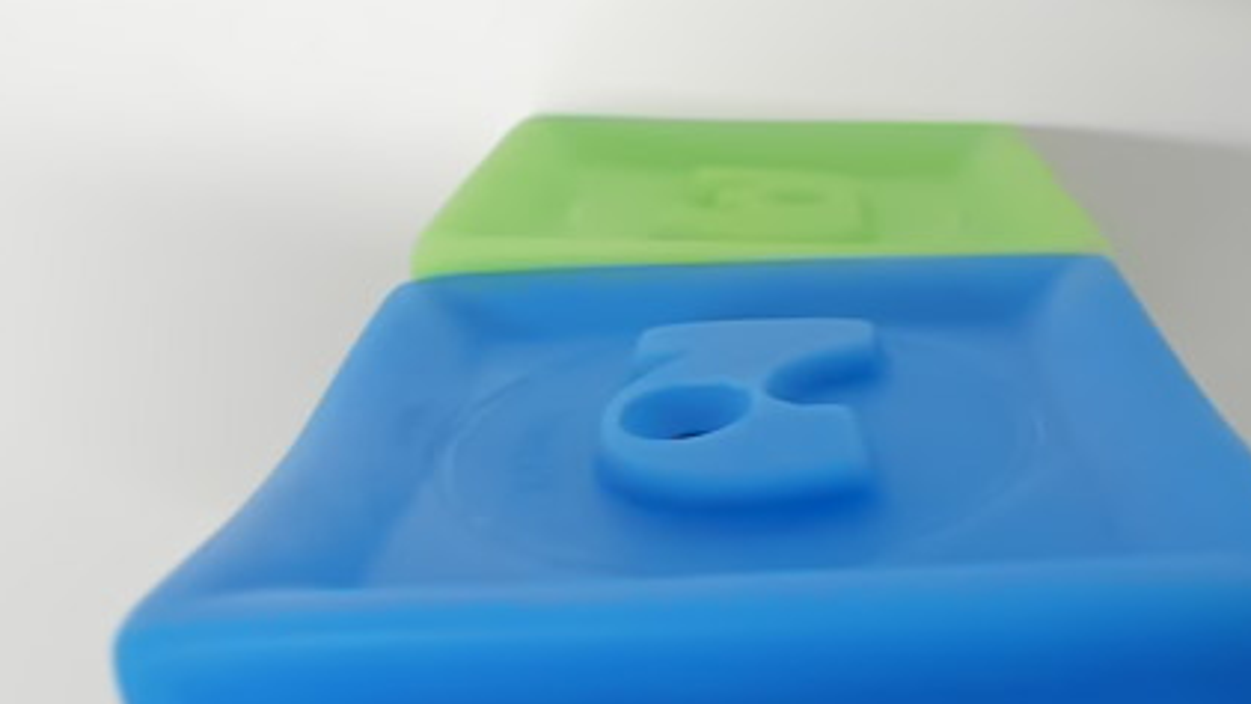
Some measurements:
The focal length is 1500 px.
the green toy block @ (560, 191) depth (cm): 13.6
